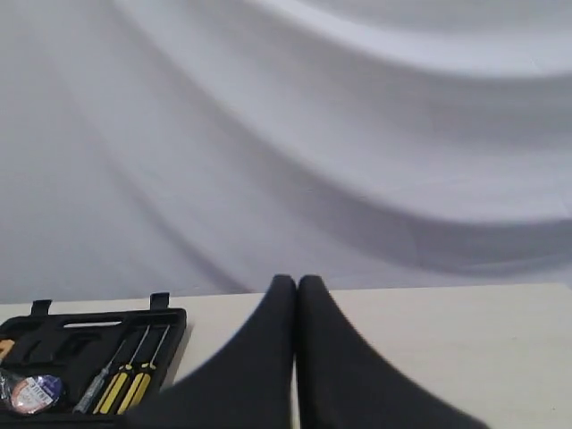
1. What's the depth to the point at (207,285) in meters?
0.891 meters
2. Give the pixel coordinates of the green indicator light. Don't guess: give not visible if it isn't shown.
not visible
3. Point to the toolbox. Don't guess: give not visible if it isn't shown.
(171,324)
